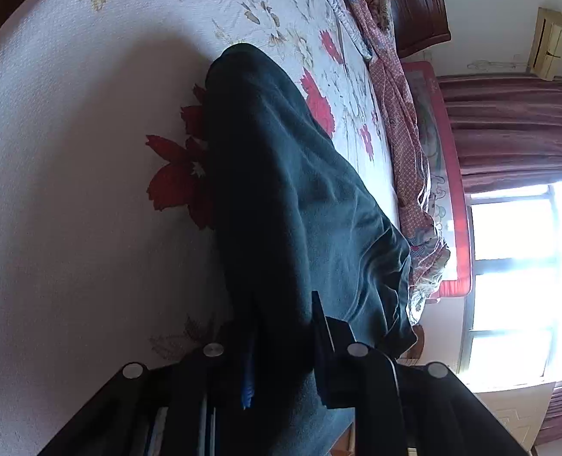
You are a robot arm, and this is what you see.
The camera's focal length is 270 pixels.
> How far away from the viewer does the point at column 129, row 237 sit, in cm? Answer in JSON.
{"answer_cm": 9.9}
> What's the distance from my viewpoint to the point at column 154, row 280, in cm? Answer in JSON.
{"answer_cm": 10.8}
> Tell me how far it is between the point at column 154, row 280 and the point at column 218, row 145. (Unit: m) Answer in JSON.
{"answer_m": 0.069}
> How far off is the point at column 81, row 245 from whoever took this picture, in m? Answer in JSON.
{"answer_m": 0.080}
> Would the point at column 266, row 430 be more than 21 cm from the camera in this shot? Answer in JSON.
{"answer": false}
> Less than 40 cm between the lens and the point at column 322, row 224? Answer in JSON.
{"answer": true}
